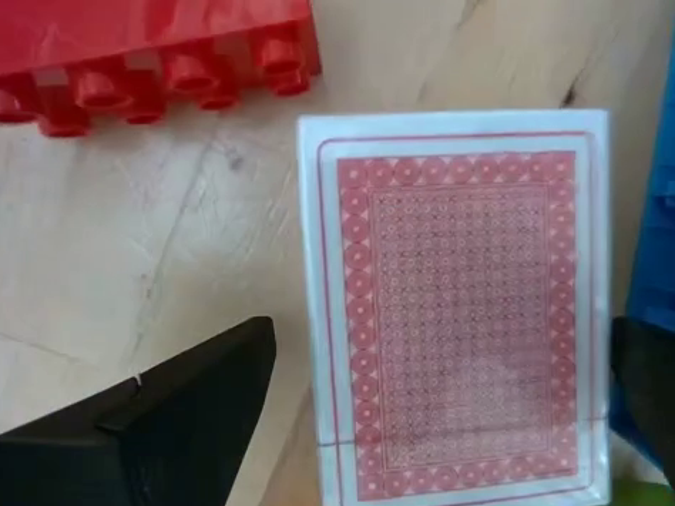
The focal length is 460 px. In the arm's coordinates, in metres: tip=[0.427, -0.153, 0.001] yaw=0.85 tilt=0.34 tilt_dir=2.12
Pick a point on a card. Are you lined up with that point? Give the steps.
Card: pixel (454, 302)
Where the gripper would land: (447, 341)
Gap right in the picture ≈ 0.001 m
Gap up in the picture ≈ 0.009 m
Picture right, in the arm's axes = (cos(yaw), sin(yaw)) = (cos(0.85), sin(0.85)) = (0.660, 0.751)
Picture up, in the arm's axes = (-sin(yaw), cos(yaw)) = (-0.751, 0.660)
Move = gap right × picture right + gap up × picture up = 0.001 × (0.660, 0.751) + 0.009 × (-0.751, 0.660) = (-0.006, 0.007) m
New position = tip + move = (0.427, -0.153) + (-0.006, 0.007) = (0.421, -0.146) m
Length of the move = √((-0.006)² + 0.007²) = 0.009 m
Lined up (within 0.02 m)? 0.009 < 0.02, so yes
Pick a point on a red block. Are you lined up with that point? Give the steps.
Red block: pixel (133, 57)
Where the gripper would land: (447, 341)
Gap right in the picture ≈ -0.060 m
Gap up in the picture ≈ 0.056 m
Picture right, in the arm's axes = (cos(yaw), sin(yaw)) = (cos(0.85), sin(0.85)) = (0.660, 0.751)
Picture up, in the arm's axes = (-sin(yaw), cos(yaw)) = (-0.751, 0.660)
Move = gap right × picture right + gap up × picture up = -0.060 × (0.660, 0.751) + 0.056 × (-0.751, 0.660) = (-0.082, -0.008) m
New position = tip + move = (0.427, -0.153) + (-0.082, -0.008) = (0.345, -0.161) m
Length of the move = √((-0.082)² + (-0.008)²) = 0.082 m
Lined up (within 0.02 m)? 0.082 ≥ 0.02, so no
